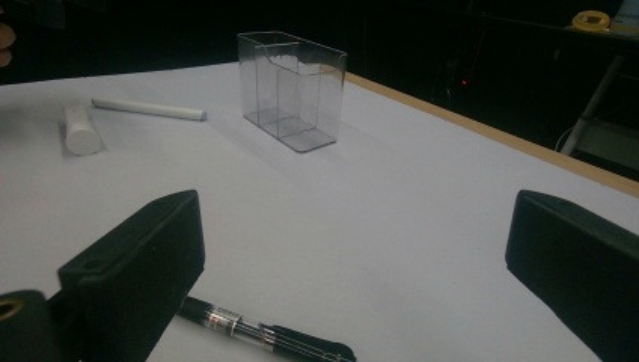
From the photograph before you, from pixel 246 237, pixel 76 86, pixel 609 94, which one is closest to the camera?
pixel 246 237

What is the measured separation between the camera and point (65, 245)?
0.224m

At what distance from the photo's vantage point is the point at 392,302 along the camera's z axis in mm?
207

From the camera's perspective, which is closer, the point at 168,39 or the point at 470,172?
the point at 470,172

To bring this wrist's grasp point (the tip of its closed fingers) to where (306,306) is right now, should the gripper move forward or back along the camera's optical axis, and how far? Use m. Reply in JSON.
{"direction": "forward", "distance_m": 0.088}

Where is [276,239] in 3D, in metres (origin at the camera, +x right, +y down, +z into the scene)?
(-0.032, 0.043, 0.247)

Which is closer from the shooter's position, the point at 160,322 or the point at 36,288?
the point at 160,322

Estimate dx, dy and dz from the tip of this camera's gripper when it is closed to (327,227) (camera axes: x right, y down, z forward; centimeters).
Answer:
(-0.2, 2.8, 15.0)

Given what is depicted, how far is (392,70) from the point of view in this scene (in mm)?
1653

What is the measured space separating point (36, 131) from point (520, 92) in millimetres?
1993

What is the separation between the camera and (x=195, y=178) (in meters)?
0.302

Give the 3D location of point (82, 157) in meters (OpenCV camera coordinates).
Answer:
(-0.229, -0.023, 0.315)

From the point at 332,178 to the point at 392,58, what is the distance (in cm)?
148.1

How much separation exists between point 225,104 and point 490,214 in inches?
14.06

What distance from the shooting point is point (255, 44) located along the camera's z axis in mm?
345

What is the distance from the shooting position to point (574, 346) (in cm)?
19.1

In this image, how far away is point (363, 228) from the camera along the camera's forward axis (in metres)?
0.265

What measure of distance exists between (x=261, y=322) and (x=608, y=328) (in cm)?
16.2

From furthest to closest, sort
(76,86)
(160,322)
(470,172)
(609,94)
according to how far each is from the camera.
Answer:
(609,94) → (76,86) → (470,172) → (160,322)

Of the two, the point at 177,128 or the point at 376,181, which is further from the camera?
the point at 177,128

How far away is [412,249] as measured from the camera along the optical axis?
24.8 cm

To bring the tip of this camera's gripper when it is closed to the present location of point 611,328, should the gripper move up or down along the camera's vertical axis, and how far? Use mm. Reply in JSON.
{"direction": "down", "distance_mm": 21}

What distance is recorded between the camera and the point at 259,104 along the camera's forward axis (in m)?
0.384

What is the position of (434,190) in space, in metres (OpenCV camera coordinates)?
(0.115, 0.009, 0.323)

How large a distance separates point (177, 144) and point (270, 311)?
23.2 centimetres

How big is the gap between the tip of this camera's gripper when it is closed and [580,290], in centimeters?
6.5

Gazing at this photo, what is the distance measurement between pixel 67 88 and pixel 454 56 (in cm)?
201.8
